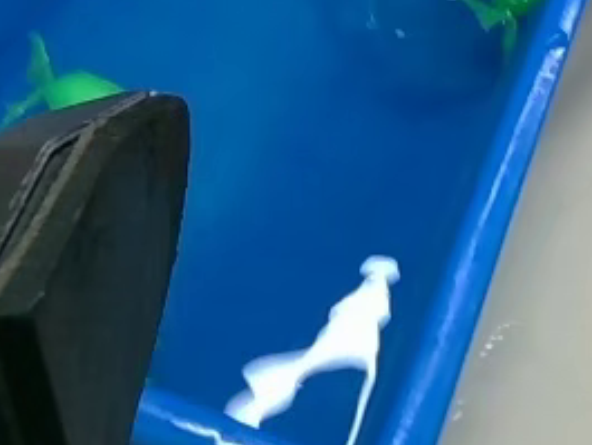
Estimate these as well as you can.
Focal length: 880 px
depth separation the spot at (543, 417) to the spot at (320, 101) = 4.7 cm
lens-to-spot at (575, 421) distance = 24.0 cm
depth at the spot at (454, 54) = 30.0 cm
